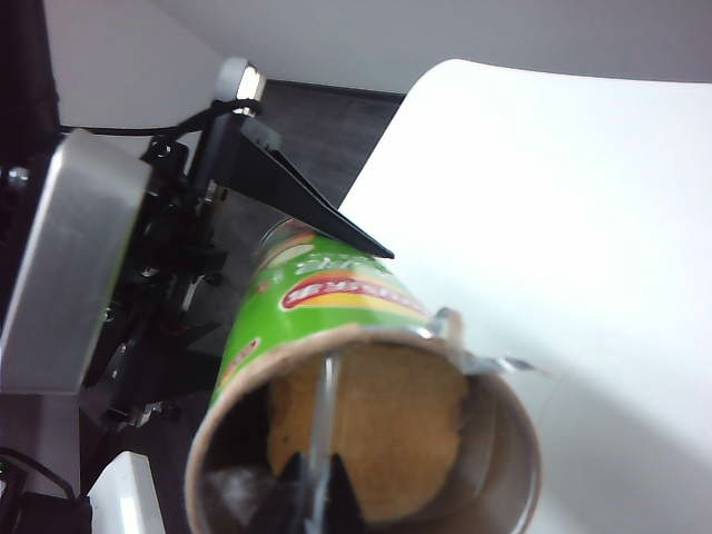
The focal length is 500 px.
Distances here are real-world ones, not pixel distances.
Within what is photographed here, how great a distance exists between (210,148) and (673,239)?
0.869ft

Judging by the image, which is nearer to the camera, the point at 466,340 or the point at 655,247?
the point at 655,247

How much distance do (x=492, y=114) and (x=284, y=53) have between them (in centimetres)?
181.3

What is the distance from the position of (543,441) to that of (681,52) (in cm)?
79.6

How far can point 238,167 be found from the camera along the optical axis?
20.9cm

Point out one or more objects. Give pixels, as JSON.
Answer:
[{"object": "orange-yellow chips", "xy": [374, 427]}, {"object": "container", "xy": [401, 428]}]

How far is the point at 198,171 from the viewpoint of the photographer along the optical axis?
216 mm

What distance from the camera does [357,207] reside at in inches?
22.41

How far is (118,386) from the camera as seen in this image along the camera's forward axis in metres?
0.23

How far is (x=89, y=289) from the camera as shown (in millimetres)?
147

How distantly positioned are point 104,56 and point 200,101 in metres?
0.51

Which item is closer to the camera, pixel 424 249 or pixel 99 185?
pixel 99 185

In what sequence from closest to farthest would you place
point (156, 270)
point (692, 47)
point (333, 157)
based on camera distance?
point (156, 270) < point (692, 47) < point (333, 157)

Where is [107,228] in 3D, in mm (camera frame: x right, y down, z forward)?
(-73, -11, 146)

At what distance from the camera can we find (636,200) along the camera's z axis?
32.9 centimetres

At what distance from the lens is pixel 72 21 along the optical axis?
2250mm

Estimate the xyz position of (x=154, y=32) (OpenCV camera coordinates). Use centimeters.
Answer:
(-101.4, -113.3, 247.6)

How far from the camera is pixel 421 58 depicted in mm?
1387
